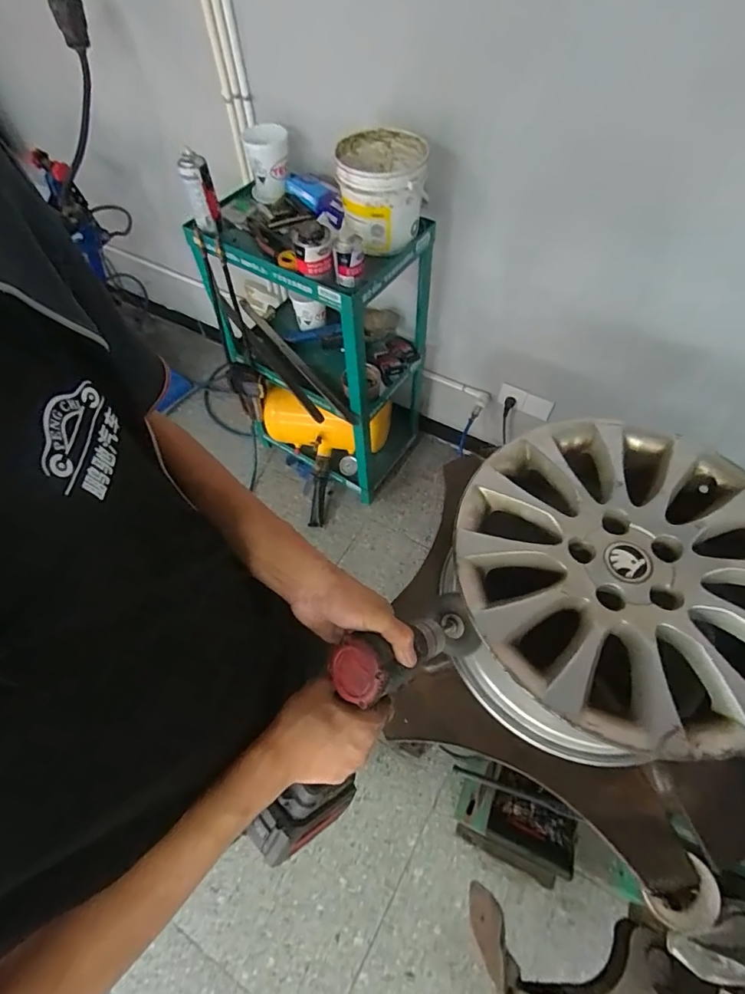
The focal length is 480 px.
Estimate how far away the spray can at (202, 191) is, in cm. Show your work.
Endpoints: (186, 148), (214, 235)
Physical size ≈ 22.1 cm
Size in pixels = sqrt((214 - 186)^2 + (235 - 148)^2) = 91 px
Depth = focal length * physical size / size in pixels = 480 * 22.1 / 91 = 116.6 cm
